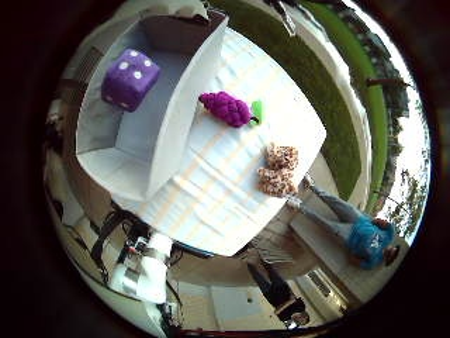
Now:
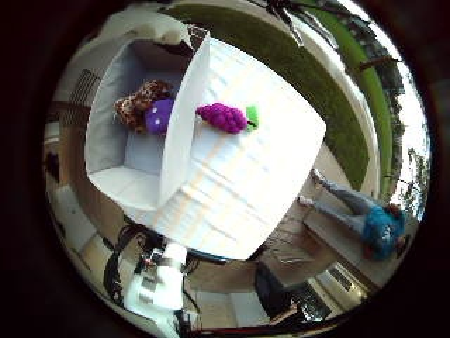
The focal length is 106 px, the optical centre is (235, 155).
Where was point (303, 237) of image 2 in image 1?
[287, 238]
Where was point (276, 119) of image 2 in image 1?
[279, 118]
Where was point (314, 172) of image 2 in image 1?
[306, 176]
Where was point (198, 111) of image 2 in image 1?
[202, 98]
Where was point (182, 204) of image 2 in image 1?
[171, 195]
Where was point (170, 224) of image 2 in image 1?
[158, 214]
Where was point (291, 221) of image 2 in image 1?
[278, 222]
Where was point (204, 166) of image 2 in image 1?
[200, 158]
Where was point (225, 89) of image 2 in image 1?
[232, 80]
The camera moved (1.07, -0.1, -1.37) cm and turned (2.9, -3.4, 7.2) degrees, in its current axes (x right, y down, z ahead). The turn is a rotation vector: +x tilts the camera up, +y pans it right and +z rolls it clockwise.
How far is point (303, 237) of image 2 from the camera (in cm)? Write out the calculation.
Match in image 1: (287, 238)
Lens distortion: too large to triangulate
Estimated depth ≈ 142.2 cm
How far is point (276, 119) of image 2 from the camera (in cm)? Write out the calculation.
Match in image 1: (279, 118)
Lens distortion: too large to triangulate
Estimated depth ≈ 31.9 cm
